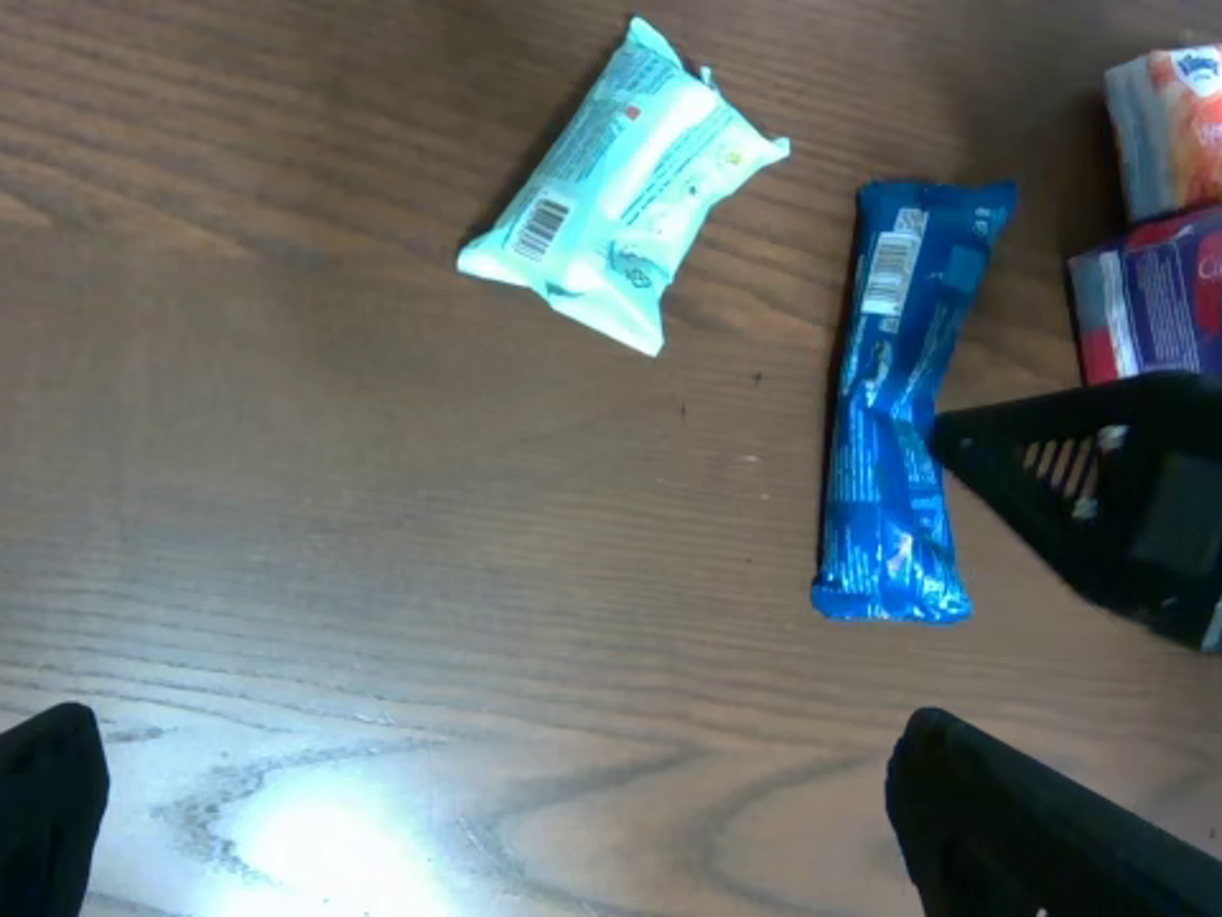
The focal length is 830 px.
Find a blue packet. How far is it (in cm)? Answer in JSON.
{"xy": [930, 225], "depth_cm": 34.4}
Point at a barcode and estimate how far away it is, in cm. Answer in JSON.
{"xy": [551, 212], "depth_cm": 31.1}
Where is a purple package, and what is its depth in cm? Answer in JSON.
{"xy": [1174, 314], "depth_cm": 35.0}
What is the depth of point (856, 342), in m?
0.350
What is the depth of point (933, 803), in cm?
8.6
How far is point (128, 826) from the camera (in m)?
0.307
